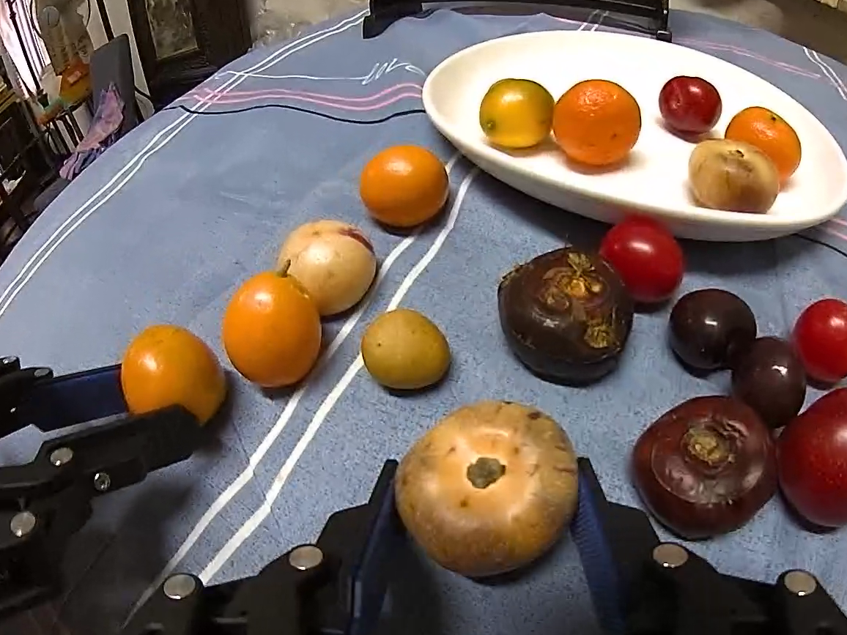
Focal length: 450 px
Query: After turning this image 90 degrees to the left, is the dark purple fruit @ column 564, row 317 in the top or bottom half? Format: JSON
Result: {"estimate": "top"}
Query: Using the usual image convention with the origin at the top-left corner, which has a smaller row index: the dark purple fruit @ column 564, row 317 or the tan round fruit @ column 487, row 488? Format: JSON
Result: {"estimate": "the dark purple fruit"}
